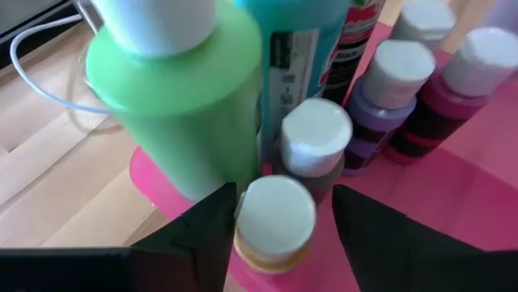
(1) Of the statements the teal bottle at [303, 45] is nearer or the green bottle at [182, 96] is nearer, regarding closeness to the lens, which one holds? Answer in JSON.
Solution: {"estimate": "the green bottle is nearer"}
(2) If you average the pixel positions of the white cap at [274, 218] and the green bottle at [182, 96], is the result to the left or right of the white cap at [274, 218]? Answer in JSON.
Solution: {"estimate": "left"}
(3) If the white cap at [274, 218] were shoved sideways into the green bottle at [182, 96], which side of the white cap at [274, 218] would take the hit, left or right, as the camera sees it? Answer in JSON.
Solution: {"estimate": "left"}
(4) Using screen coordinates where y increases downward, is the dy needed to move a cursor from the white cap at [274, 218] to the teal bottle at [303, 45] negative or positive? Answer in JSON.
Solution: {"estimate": "negative"}
